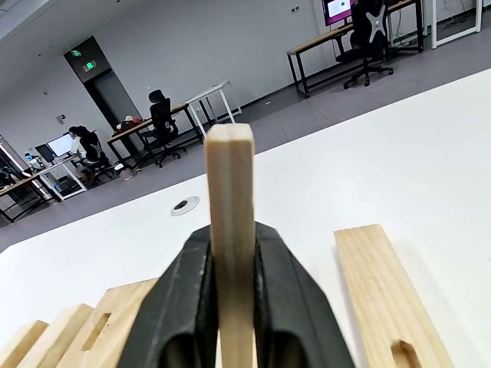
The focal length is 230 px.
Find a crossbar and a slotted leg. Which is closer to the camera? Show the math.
Crossbar: pixel (229, 231), depth ~ 6.9 cm
Slotted leg: pixel (383, 284), depth ~ 15.1 cm
Comparison: 6.9 < 15.1
Closer to the camera: crossbar
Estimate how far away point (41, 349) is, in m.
0.22
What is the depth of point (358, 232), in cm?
19.6
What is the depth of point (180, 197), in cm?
44.6
